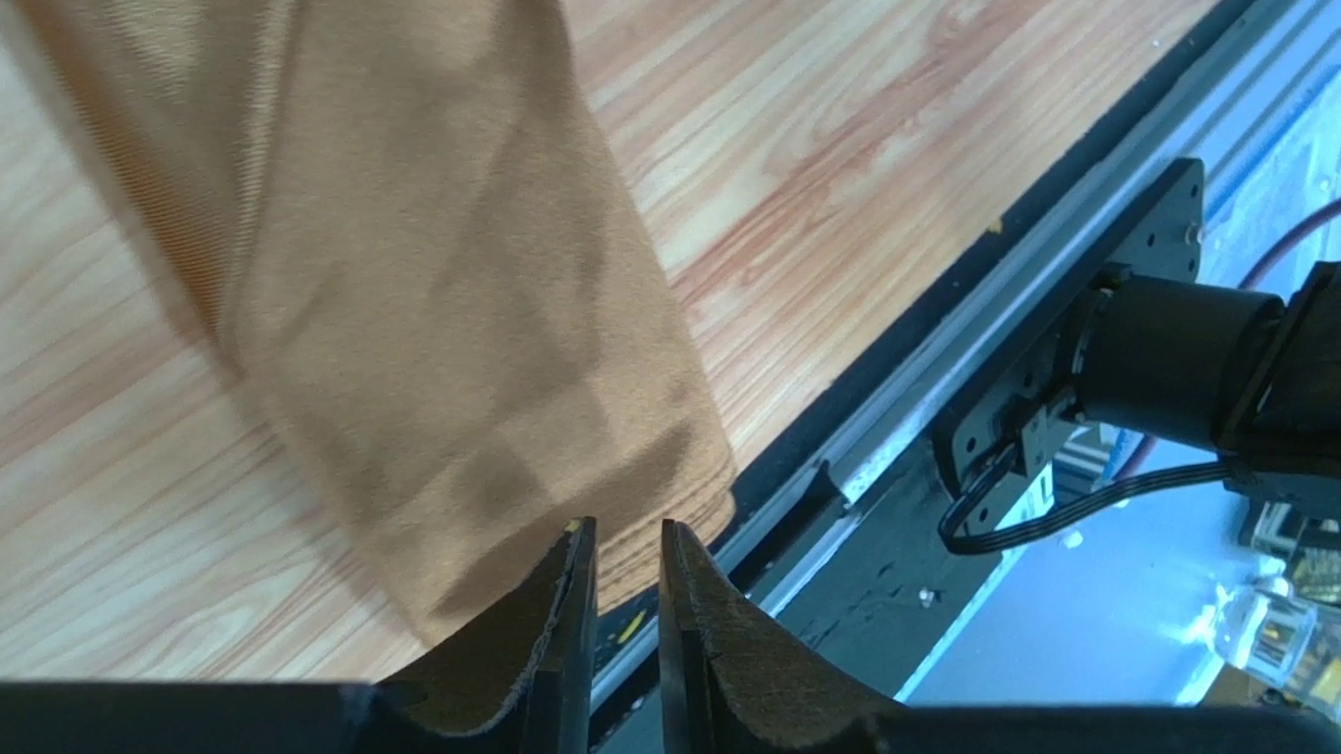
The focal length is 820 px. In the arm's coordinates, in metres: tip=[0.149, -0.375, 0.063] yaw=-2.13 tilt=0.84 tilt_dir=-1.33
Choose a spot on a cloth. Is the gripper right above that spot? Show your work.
Cloth: pixel (343, 127)
Spot straight below the gripper: (489, 463)
Gap right in the image: about -0.027 m
Gap up in the image: about 0.072 m
Image right, in the arm's axes = (cos(yaw), sin(yaw)) = (cos(-2.13), sin(-2.13)) = (-0.531, -0.848)
Image up, in the arm's axes = (-sin(yaw), cos(yaw)) = (0.848, -0.531)
Move = gap right * image right + gap up * image up = -0.027 * (-0.531, -0.848) + 0.072 * (0.848, -0.531) = (0.075, -0.015) m
Goal = tip + move = (0.149, -0.375) + (0.075, -0.015) = (0.224, -0.390) m
Length of the move = sqrt(0.075^2 + (-0.015)^2) = 0.076 m
Lined up (within 0.02 m)? 0.076 >= 0.02, so no
